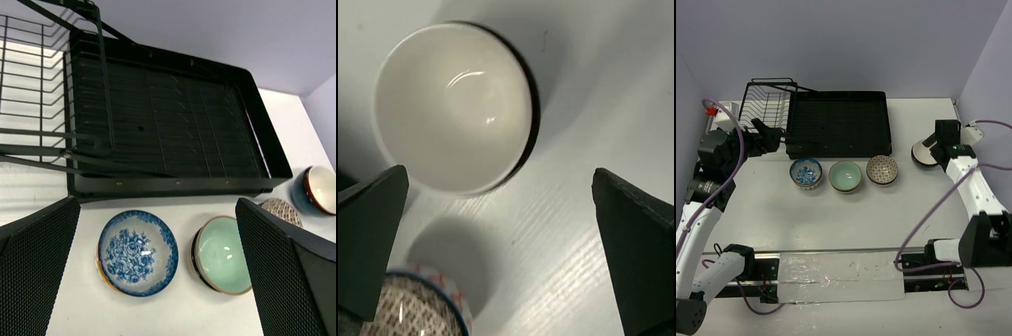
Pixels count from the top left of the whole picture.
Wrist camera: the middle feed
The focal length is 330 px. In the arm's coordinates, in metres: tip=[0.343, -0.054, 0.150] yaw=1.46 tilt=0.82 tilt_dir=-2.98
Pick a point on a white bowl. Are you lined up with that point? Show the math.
White bowl: at (453, 106)
Spot straight below the gripper: (551, 142)
Offset right in the picture ≈ -0.091 m
Offset up in the picture ≈ 0.030 m
Picture right, in the arm's axes = (cos(yaw), sin(yaw)) = (cos(1.46), sin(1.46)) = (0.111, 0.994)
Picture up, in the arm's axes = (-sin(yaw), cos(yaw)) = (-0.994, 0.111)
Move = offset right * picture right + offset up * picture up = -0.091 * (0.111, 0.994) + 0.030 * (-0.994, 0.111) = (-0.040, -0.087) m
New position = tip + move = (0.343, -0.054) + (-0.040, -0.087) = (0.303, -0.141) m
Length of the move = sqrt((-0.040)^2 + (-0.087)^2) = 0.096 m
Lined up (within 0.02 m)? 0.096 >= 0.02, so no
